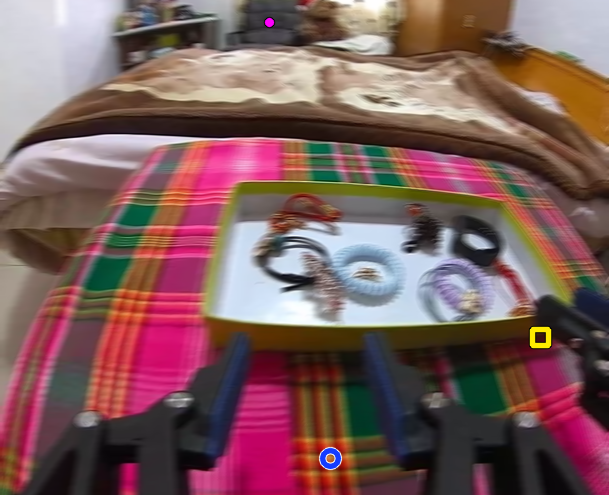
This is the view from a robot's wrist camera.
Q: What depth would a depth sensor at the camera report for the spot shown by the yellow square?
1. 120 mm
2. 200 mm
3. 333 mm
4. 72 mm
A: 2
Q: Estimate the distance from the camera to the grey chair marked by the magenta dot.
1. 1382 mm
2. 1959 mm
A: 2
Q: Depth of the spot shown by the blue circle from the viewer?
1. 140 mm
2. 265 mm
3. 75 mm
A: 1
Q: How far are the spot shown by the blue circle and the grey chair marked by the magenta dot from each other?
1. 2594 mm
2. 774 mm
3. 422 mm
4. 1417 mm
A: 1
